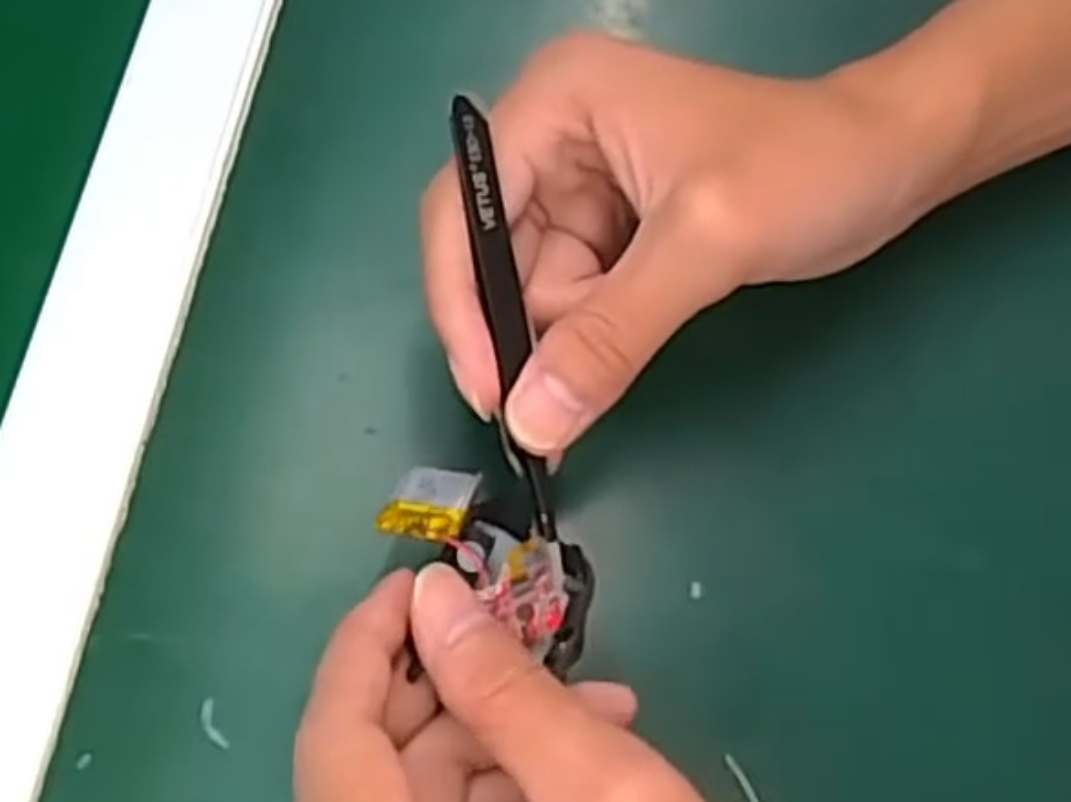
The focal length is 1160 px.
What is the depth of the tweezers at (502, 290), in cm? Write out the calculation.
Edge pixels: (464, 94), (543, 538)
True span across the view ≈ 10.6 cm
Span in pixels = √((543 − 464)² + (538 − 94)²) = 451 px
Distance = focal length × true span ÷ span in pixels = 1160 × 10.6 ÷ 451 = 27.3 cm
